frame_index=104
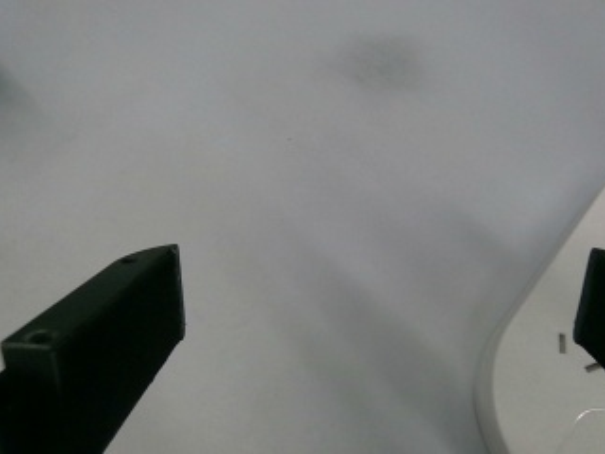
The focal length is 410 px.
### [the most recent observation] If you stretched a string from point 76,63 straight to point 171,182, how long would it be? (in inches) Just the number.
5.6

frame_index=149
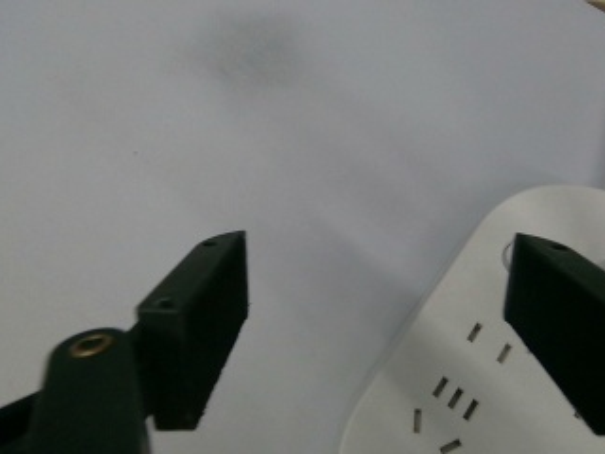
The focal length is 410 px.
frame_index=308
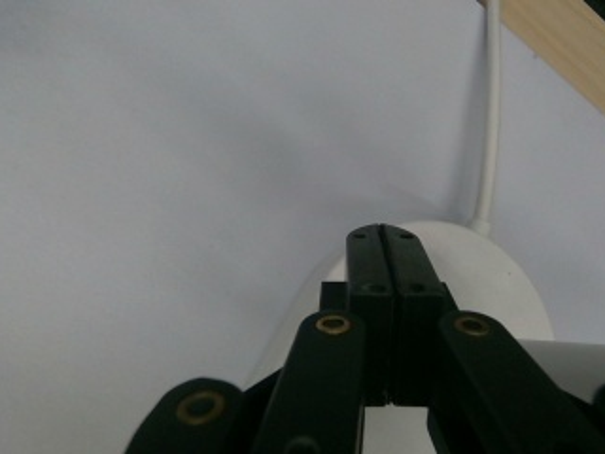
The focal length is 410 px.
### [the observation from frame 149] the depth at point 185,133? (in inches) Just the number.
8.6

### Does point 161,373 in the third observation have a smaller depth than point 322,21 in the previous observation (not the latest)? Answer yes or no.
Yes.

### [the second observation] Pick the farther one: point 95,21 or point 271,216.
point 95,21

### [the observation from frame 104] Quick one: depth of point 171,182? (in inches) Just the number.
10.0

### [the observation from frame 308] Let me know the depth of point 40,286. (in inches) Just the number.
5.5

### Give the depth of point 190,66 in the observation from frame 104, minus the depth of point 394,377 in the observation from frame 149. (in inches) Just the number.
6.0

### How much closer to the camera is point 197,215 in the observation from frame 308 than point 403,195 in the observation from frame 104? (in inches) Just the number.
2.8

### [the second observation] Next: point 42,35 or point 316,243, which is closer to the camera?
point 316,243

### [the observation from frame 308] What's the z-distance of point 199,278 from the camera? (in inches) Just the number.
5.9

